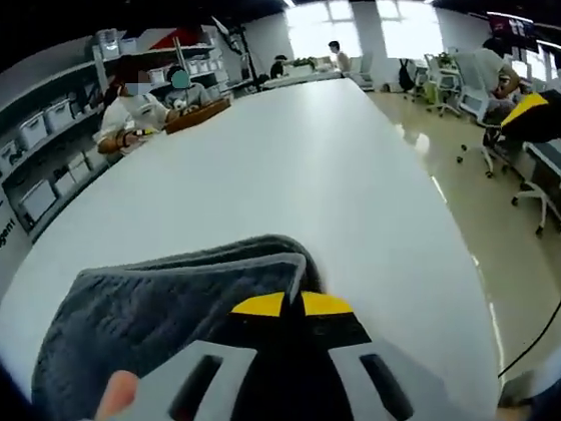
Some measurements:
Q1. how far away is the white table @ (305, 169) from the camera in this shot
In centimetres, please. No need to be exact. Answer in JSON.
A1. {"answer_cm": 28}

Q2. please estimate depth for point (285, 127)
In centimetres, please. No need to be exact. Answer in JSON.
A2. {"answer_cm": 45}

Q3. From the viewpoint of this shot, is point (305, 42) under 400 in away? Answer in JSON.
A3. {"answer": true}

